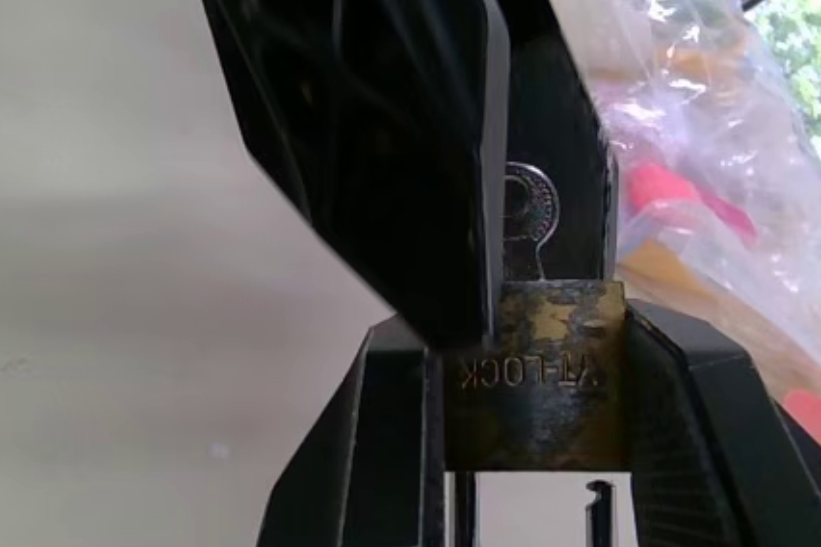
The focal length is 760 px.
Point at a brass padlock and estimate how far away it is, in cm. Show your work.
Location: (538, 388)
Endpoints: (535, 282), (535, 470)
Span in the image = 470 - 282 = 188 px
True span ~ 2.3 cm
Depth = focal length * true span / span in the image = 760 * 2.3 / 188 = 9.3 cm
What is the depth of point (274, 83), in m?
0.073
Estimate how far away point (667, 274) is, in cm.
38.2
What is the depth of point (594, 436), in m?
0.092
